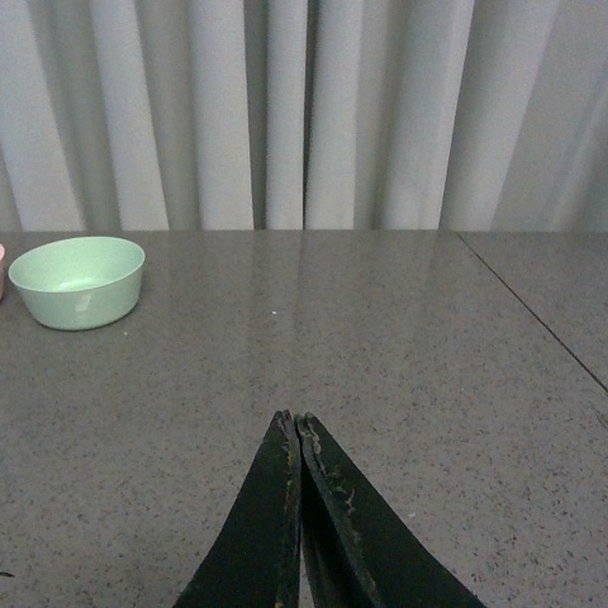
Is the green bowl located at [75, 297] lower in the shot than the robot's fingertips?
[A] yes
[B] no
B

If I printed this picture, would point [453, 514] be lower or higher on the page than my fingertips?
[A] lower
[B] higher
A

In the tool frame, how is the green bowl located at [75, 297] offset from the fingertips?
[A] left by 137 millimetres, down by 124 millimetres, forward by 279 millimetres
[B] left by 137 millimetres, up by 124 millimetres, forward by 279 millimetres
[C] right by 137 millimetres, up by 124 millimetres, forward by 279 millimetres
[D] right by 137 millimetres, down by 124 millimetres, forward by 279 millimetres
A

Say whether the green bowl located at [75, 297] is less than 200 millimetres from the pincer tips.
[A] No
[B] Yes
A

